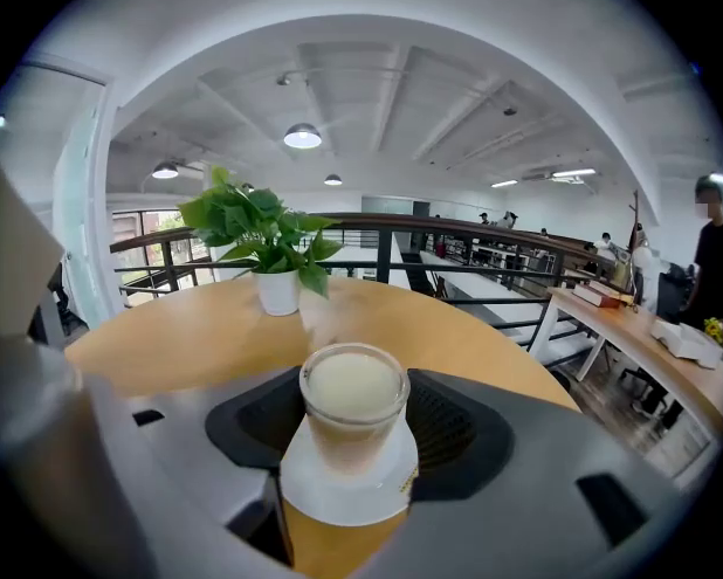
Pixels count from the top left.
the point at (387, 345) depth (from camera):
0.28 m
the point at (448, 192) z-depth:
5.41 m
the cup at (352, 394) depth:
0.08 m
depth order the point at (317, 194) vs the point at (384, 126) - farther:
the point at (317, 194)
front-most of the point at (310, 443), the point at (398, 406):
the point at (398, 406)
estimated depth of the point at (463, 211):
5.69 m
